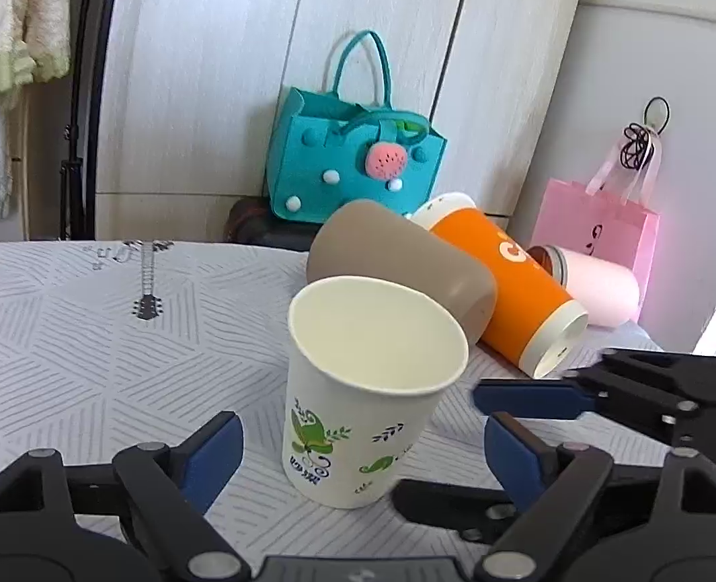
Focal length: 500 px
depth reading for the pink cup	39.4 cm
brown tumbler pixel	<400, 265>
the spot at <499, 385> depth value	21.6 cm
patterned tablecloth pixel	<37, 352>
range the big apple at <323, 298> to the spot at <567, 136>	big apple not visible
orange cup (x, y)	<507, 292>
